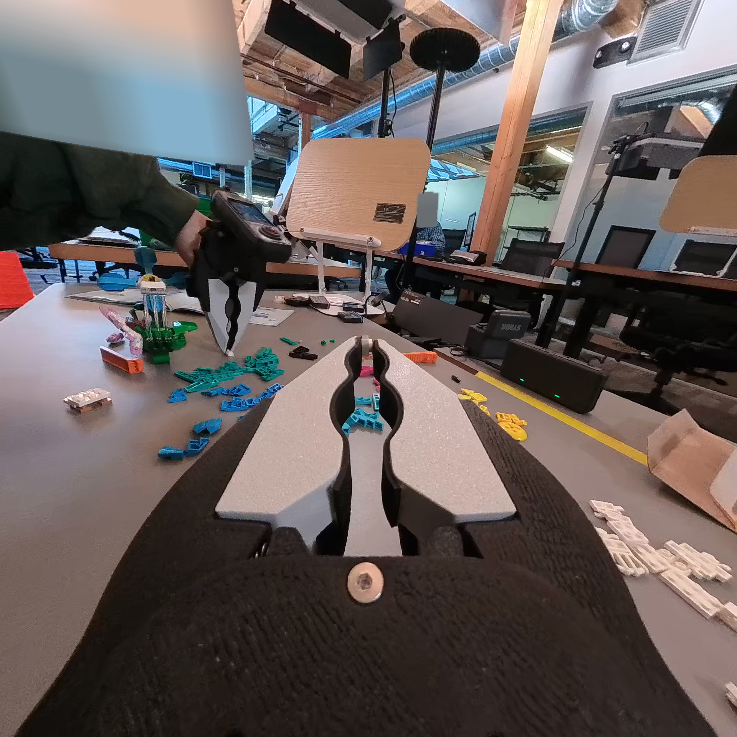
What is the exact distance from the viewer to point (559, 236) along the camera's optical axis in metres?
3.42

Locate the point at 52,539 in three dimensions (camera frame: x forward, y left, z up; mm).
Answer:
(166, 170, -92)

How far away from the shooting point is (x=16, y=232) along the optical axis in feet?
1.00

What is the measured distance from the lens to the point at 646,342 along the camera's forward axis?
5.782 ft

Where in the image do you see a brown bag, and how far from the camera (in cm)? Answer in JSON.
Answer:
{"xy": [693, 458], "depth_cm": 30.4}

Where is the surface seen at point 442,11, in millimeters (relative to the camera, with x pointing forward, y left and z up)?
(3532, -844, 4079)

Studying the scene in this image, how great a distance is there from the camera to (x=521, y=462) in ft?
0.25

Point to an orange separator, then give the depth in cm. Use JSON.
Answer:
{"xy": [121, 365], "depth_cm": 34.4}

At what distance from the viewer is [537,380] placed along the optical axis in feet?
1.40

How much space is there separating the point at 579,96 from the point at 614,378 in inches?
115.74

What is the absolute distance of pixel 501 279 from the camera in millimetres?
1760

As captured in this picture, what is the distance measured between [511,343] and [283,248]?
1.112ft

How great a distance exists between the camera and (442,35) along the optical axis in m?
1.68

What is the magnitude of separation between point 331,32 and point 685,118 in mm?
3997

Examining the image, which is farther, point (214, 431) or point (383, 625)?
point (214, 431)

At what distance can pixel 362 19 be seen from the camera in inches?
29.15

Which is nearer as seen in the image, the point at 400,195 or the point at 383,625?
the point at 383,625

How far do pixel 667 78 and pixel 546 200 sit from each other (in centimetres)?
132.7

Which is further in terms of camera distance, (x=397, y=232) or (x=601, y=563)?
(x=397, y=232)
